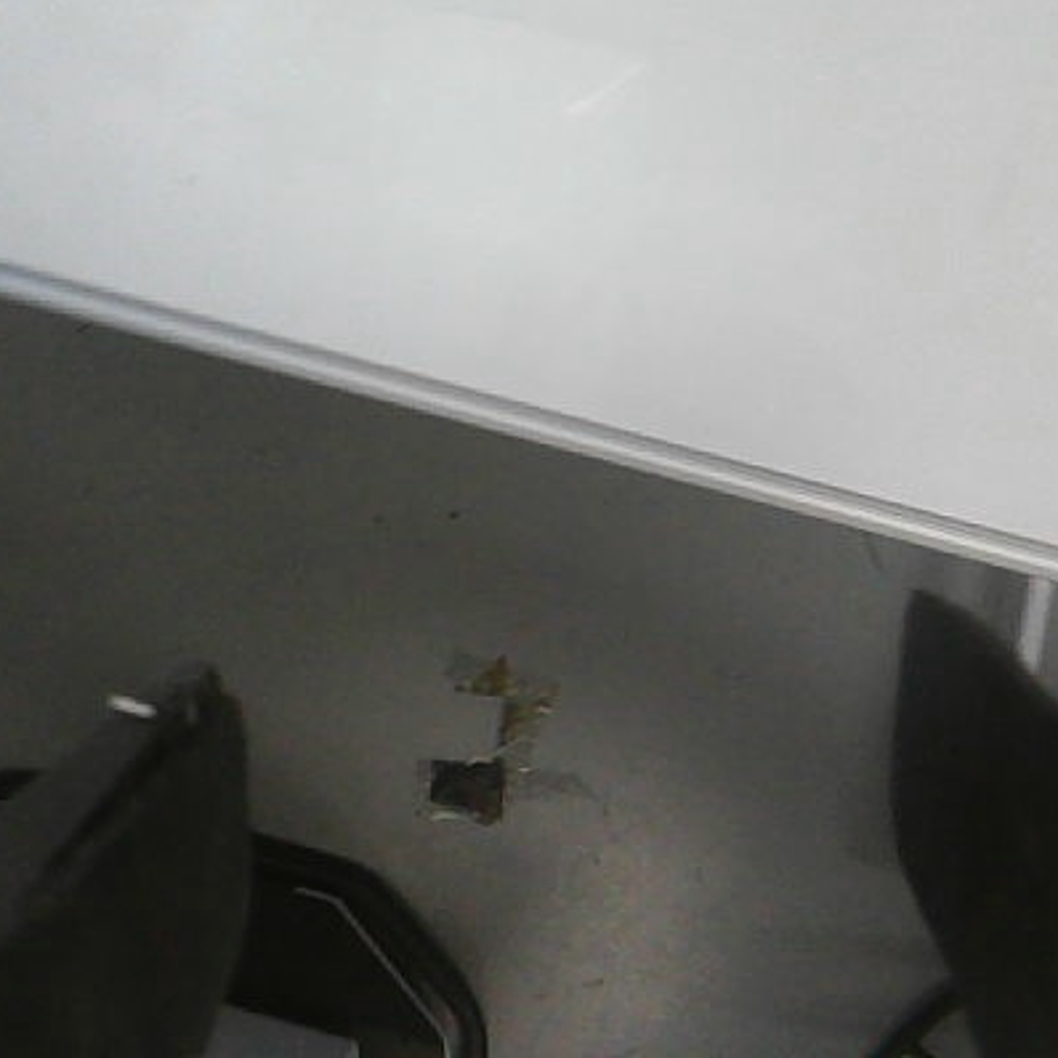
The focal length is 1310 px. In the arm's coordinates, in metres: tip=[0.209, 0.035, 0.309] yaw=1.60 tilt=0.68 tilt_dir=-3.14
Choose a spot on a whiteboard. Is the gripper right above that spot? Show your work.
Whiteboard: at (907, 160)
Spot straight below the gripper: (557, 816)
Gap right in the image ≈ 0.107 m
Gap up in the image ≈ 0.182 m
Image right, in the arm's axes = (cos(yaw), sin(yaw)) = (cos(1.60), sin(1.60)) = (-0.029, 1.000)
Image up, in the arm's axes = (-sin(yaw), cos(yaw)) = (-1.000, -0.029)
Move = gap right · image right + gap up · image up = 0.107 · (-0.029, 1.000) + 0.182 · (-1.000, -0.029) = (-0.185, 0.102) m
Goal = tip + move = (0.209, 0.035) + (-0.185, 0.102) = (0.024, 0.137) m
Distance to move = √((-0.185)² + 0.102²) = 0.211 m
Lined up (within 0.02 m)? 0.211 ≥ 0.02, so no
